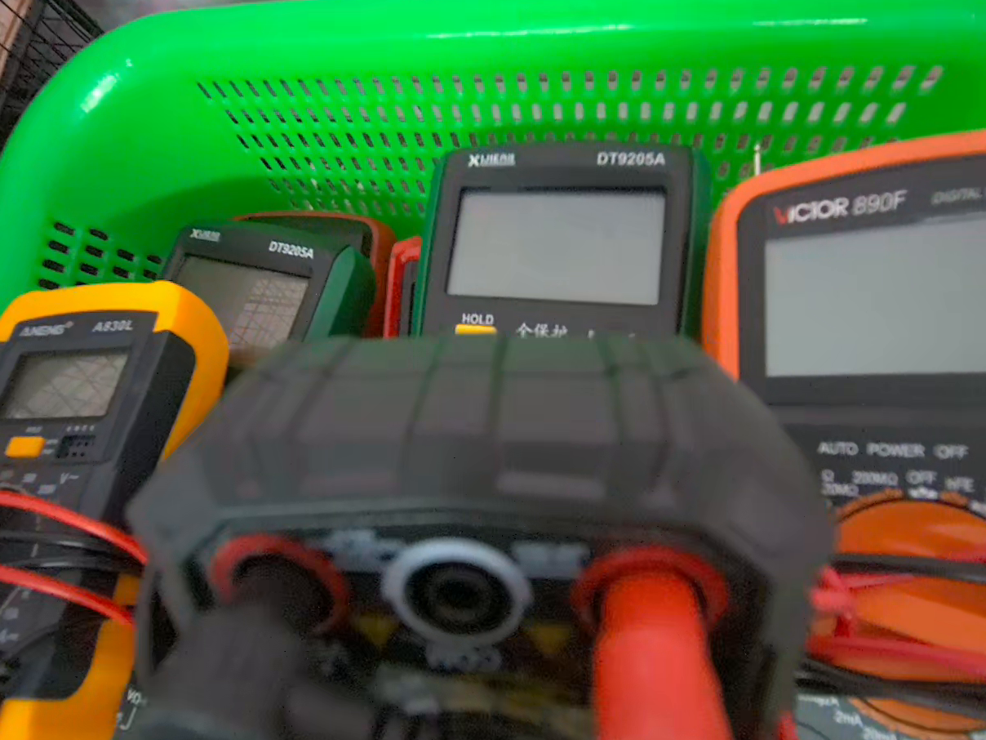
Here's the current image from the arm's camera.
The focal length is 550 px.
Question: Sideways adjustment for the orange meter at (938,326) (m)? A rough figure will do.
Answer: Right: 0.09 m

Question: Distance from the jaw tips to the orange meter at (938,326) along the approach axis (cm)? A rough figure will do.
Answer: 5 cm

